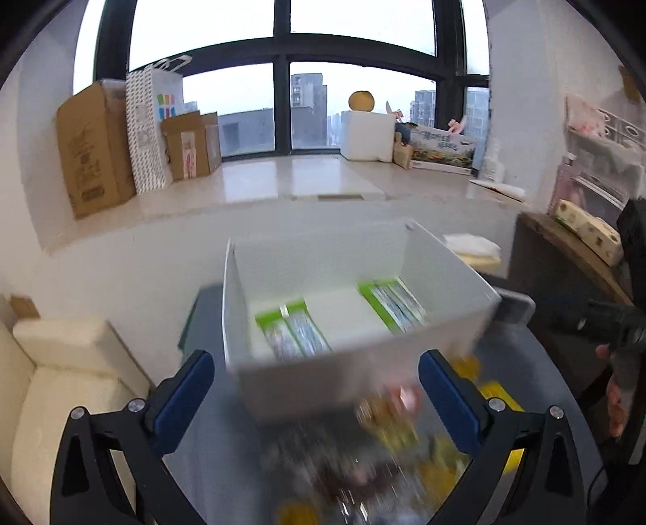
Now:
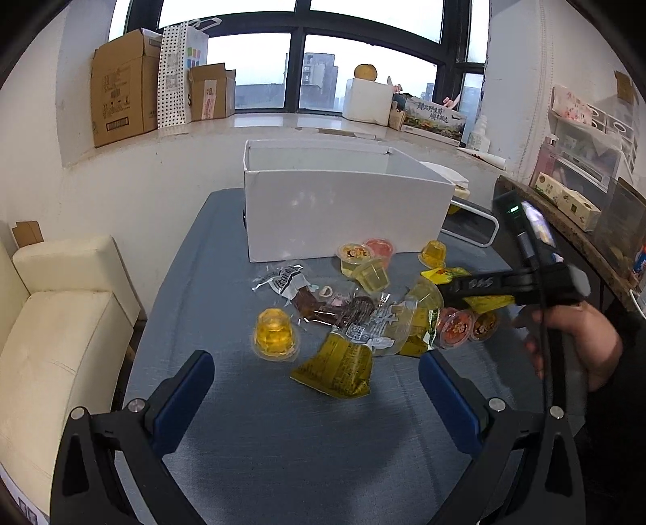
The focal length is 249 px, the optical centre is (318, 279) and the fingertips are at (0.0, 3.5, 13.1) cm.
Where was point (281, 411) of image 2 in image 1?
out of view
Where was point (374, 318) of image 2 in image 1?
[402, 487]
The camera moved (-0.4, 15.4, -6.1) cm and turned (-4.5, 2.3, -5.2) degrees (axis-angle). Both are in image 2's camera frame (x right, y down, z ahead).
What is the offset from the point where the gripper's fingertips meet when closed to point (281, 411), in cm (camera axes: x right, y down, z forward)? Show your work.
Match in image 1: out of view, so can't triangulate
Estimated depth: about 17.4 cm
Right of the camera: about -2.9 cm
Down from the camera: about 10.4 cm
From the fingertips = (right, down, depth) - fingertips = (-2.9, 10.4, 17.4) - (0.0, 3.5, 13.1) = (-2.9, 6.9, 4.3) cm
Is that point where the fingertips would close? no
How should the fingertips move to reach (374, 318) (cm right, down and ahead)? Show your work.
Match in image 1: (402, 487)
Lens distortion: too large to triangulate
Estimated depth: about 24.7 cm
Right of the camera = (x - centre x) * depth / focal length = (374 - 318) * 24.7 / 249 = 5.6 cm
Down from the camera = (y - centre y) * depth / focal length = (318 - 279) * 24.7 / 249 = 3.9 cm
From the fingertips = (right, down, depth) - fingertips = (5.6, 3.9, 24.7) - (0.0, 3.5, 13.1) = (5.6, 0.4, 11.6) cm
Is that point where the fingertips would close? no
